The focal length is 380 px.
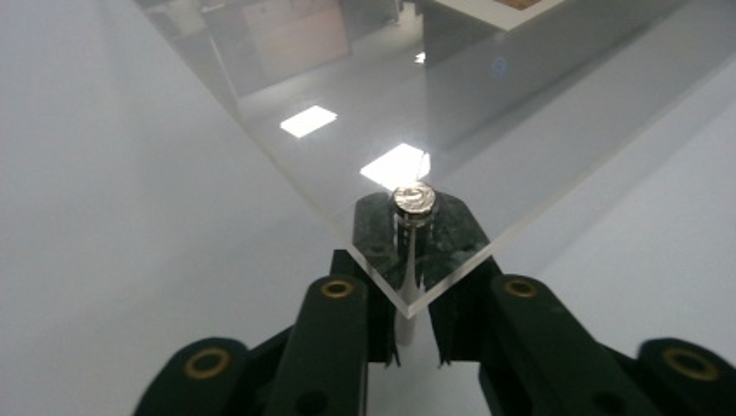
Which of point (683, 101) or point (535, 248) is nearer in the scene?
point (535, 248)

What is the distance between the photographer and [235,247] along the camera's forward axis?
0.459ft

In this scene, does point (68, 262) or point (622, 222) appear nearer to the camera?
point (68, 262)

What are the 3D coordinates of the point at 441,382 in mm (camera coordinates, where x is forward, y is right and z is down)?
(118, 23, 55)

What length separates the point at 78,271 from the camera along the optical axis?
5.13 inches

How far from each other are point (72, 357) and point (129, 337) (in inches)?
0.64

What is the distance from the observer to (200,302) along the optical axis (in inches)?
5.10

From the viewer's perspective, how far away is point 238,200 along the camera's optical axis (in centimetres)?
15.0

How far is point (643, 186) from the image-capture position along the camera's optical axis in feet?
0.54

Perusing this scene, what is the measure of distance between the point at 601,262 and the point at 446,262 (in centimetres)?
10.1

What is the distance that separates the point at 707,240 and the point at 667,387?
147mm

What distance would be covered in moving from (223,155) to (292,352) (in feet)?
0.41

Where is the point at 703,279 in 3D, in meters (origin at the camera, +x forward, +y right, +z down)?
(0.147, 0.132, 0.028)

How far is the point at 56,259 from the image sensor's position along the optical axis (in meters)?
0.13

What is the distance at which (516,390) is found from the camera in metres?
0.06

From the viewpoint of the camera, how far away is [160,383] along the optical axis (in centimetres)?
5.1

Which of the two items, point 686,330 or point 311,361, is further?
point 686,330

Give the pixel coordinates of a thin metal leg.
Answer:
(408, 286)
